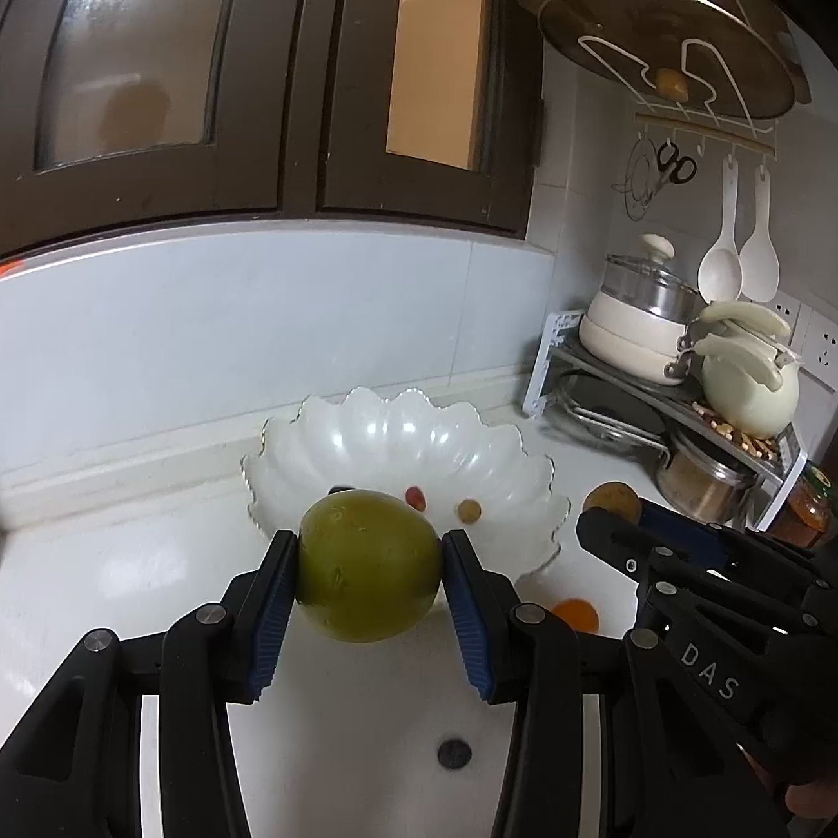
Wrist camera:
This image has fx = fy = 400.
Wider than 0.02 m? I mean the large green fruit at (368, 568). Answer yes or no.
Yes.

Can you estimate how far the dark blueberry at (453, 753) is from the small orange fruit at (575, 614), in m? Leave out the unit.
0.140

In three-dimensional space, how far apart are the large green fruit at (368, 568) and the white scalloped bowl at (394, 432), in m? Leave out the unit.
0.355

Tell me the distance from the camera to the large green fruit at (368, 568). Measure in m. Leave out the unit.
0.095

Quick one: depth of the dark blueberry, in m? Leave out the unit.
0.184

